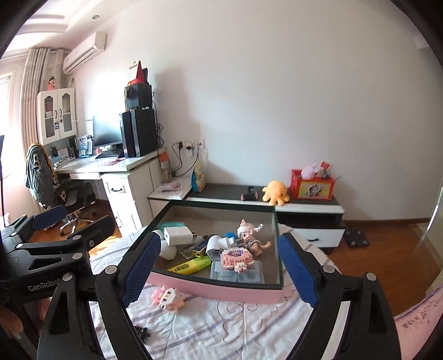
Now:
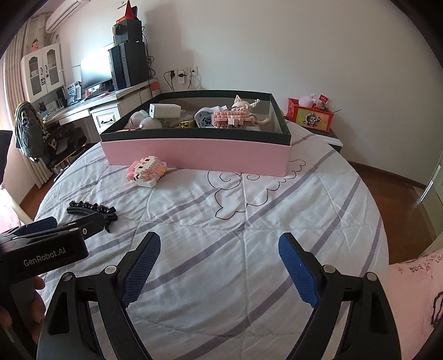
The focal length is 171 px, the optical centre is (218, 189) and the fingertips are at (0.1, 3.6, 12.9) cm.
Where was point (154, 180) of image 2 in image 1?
[176, 309]
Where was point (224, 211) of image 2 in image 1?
[229, 337]
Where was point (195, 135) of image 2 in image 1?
[207, 282]
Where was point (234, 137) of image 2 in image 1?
[238, 286]
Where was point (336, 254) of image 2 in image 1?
out of view
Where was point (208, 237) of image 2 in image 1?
[218, 354]
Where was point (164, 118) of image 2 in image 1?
[179, 245]
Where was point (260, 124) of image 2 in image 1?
[263, 249]
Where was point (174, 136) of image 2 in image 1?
[190, 280]
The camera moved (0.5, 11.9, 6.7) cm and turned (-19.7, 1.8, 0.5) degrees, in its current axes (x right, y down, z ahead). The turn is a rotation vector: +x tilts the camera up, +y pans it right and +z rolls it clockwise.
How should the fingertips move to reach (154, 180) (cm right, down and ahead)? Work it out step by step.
Match in image 1: (176, 309)
Lens distortion: too large to triangulate
Depth ~ 19.5 cm
Right of the camera ~ -7.7 cm
Down from the camera ~ -1.2 cm
Offset = (right, down, depth) - fingertips = (-7.7, -1.2, 19.5) - (0.1, 3.6, 12.9) = (-7.8, -4.8, 6.6) cm
Would closing now pinch that exact spot? no
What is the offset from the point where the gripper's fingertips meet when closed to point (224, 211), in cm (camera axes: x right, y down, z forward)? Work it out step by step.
Match in image 1: (229, 337)
Lens distortion: too large to triangulate
Depth ~ 17.3 cm
Right of the camera = (x - centre x) * depth / focal length = (224 - 218) * 17.3 / 171 = 0.6 cm
Down from the camera = (y - centre y) * depth / focal length = (211 - 189) * 17.3 / 171 = 2.2 cm
Offset = (right, down, depth) - fingertips = (0.6, 2.2, 17.3) - (0.1, 3.6, 12.9) = (0.5, -1.4, 4.4) cm
Would closing now pinch that exact spot? no
